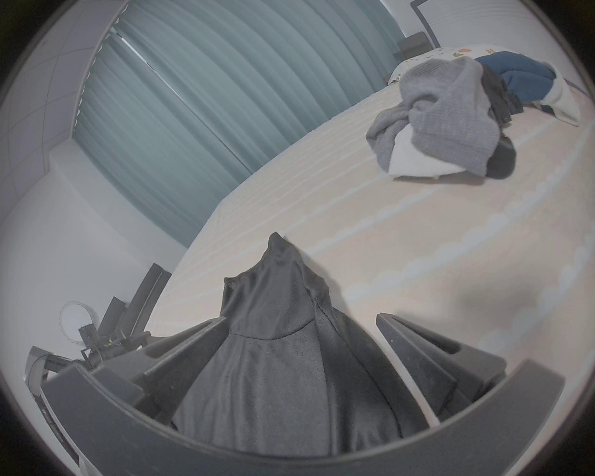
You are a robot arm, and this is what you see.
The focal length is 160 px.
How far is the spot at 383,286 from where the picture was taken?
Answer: 12.6 cm
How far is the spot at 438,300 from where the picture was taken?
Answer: 9.1 cm
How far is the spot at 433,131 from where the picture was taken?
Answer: 10.9 cm
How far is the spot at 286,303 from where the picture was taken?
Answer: 16.9 cm
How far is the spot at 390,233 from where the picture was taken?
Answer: 15.3 cm
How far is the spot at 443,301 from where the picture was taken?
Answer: 8.8 cm
